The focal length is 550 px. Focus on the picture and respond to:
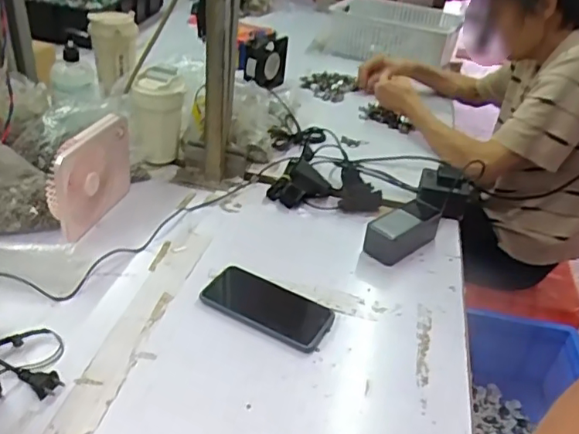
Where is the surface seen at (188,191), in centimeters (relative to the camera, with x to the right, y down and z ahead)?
(-16.4, -4.1, 89.0)

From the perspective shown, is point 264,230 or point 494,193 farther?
point 494,193

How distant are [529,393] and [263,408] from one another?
0.624 meters

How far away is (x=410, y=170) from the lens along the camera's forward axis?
3.371ft

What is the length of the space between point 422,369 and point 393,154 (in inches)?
20.64

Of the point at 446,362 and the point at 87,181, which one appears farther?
the point at 87,181

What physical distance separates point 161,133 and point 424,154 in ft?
1.652

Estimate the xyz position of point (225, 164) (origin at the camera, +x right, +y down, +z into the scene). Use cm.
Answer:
(-11.2, -9.2, 95.8)

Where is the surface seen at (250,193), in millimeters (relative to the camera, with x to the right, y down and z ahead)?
(-66, -39, 919)

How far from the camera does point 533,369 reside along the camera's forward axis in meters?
0.979

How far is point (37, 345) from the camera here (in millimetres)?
610

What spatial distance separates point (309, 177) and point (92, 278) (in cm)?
39.5

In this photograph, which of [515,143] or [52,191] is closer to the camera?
[52,191]

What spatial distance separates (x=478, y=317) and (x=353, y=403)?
0.454 metres

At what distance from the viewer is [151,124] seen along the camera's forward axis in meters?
0.919

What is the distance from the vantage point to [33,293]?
670mm

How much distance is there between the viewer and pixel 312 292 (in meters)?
0.714

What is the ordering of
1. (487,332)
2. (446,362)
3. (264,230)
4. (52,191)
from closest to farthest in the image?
(446,362), (52,191), (264,230), (487,332)

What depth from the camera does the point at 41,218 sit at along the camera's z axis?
2.506 ft

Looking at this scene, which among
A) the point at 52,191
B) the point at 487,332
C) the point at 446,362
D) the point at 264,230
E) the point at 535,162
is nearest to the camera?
the point at 446,362

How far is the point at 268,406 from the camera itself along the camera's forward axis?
22.81 inches

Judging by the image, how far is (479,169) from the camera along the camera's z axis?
975mm

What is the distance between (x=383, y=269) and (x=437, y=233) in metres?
0.128
